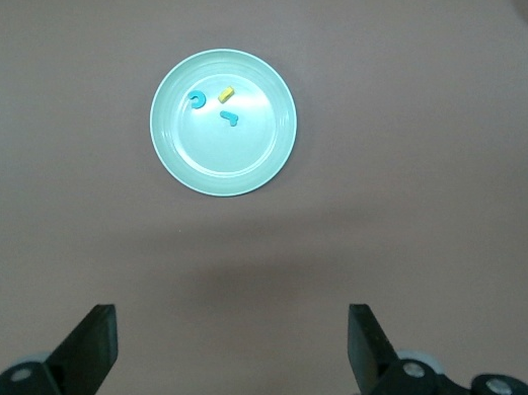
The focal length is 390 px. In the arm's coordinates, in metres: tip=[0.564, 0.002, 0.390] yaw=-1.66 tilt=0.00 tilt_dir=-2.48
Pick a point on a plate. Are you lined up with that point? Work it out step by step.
Plate: pixel (222, 149)
Going straight down, the gripper lands at: (250, 184)
Offset right in the image ≈ -0.039 m
Offset up in the image ≈ 0.049 m
Image right, in the arm's axes = (cos(yaw), sin(yaw)) = (cos(-1.66), sin(-1.66)) = (-0.089, -0.996)
Image up, in the arm's axes = (-sin(yaw), cos(yaw)) = (0.996, -0.089)
Move = offset right × image right + offset up × image up = -0.039 × (-0.089, -0.996) + 0.049 × (0.996, -0.089) = (0.052, 0.034) m
Goal = tip + move = (0.564, 0.002) + (0.052, 0.034) = (0.616, 0.036) m
Length of the move = √(0.052² + 0.034²) = 0.062 m
Lined up (within 0.02 m)? 0.062 ≥ 0.02, so no
